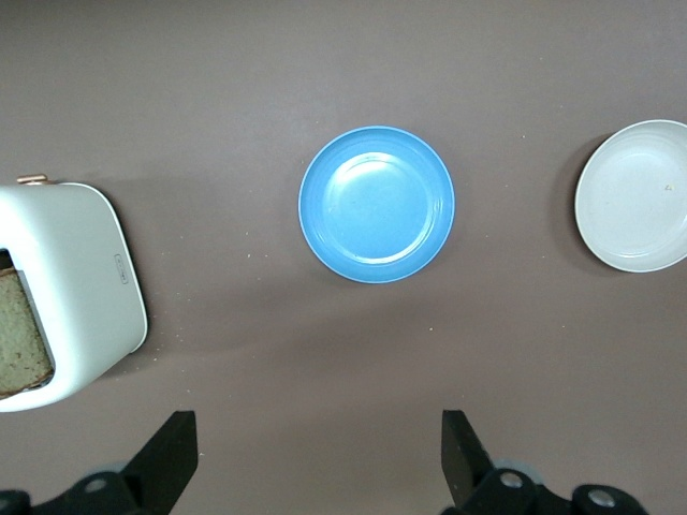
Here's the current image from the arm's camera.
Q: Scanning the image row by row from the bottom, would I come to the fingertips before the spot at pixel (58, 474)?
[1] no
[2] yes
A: [1]
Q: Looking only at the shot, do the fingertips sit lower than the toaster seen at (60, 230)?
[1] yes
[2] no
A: [1]
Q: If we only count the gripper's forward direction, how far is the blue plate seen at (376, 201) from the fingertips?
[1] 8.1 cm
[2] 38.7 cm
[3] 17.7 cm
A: [2]
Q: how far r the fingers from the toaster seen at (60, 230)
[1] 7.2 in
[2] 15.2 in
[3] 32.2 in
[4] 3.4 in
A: [2]
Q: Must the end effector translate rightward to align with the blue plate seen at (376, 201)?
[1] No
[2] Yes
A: [2]
